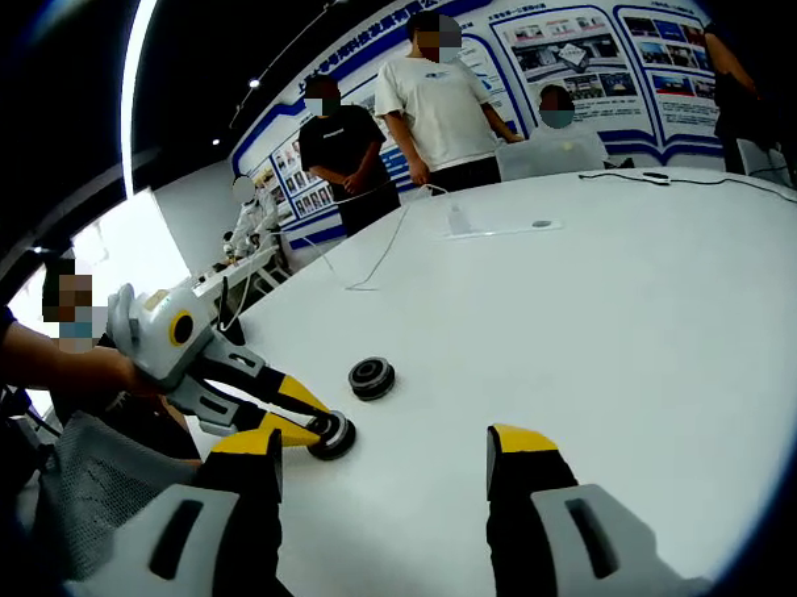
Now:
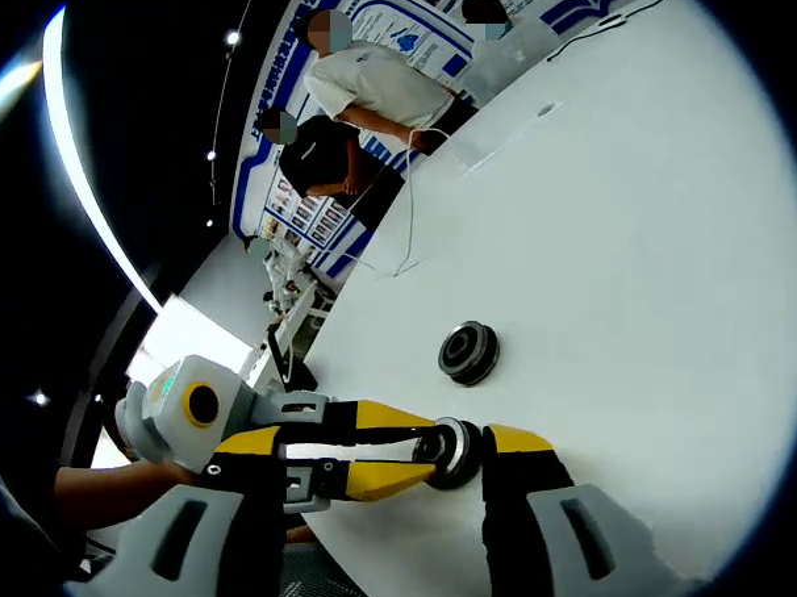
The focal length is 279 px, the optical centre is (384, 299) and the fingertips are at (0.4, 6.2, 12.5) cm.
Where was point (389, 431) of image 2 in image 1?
[298, 404]
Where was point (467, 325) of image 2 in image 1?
[379, 359]
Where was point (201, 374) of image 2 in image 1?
[191, 306]
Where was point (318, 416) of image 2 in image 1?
[254, 372]
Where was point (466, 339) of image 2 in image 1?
[373, 368]
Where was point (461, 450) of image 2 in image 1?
[339, 436]
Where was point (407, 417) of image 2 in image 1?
[313, 399]
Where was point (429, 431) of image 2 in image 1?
[323, 415]
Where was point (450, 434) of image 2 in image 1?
[336, 423]
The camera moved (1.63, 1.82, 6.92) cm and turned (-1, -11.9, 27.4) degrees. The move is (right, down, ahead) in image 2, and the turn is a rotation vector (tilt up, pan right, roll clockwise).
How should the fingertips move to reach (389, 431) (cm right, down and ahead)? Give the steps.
In image 1: (298, 404)
Lens distortion: too large to triangulate
Depth ≈ 14.6 cm
Right of the camera ≈ 0.3 cm
Down from the camera ≈ 7.5 cm
From the fingertips = (right, down, depth) - fingertips = (0.3, 7.5, 14.6) - (0.4, 6.2, 12.5) = (-0.1, 1.3, 2.1) cm
Between the fingers? no
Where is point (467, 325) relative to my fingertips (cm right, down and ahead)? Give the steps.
In image 1: (379, 359)
Lens distortion: too large to triangulate
Depth ≈ 18.6 cm
Right of the camera ≈ 5.7 cm
Down from the camera ≈ 1.8 cm
From the fingertips = (right, down, depth) - fingertips = (5.7, 1.8, 18.6) - (0.4, 6.2, 12.5) = (5.3, -4.4, 6.1) cm
Between the fingers? no
